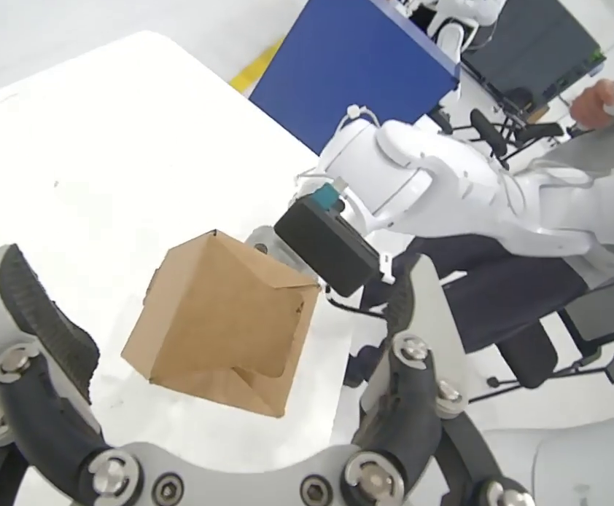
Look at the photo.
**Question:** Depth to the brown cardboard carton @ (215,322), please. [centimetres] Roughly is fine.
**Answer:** Somewhere near 18 cm.

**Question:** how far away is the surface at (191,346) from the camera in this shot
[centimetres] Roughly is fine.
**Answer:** The depth is 17 cm.

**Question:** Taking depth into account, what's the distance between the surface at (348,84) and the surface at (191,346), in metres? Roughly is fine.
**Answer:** roughly 1.44 m

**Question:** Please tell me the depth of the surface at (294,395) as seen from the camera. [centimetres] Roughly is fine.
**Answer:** The depth is 43 cm.

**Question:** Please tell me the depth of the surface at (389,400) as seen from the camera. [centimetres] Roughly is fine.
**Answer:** About 8 cm from the camera.

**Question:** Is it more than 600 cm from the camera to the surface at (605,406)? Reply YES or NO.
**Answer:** NO

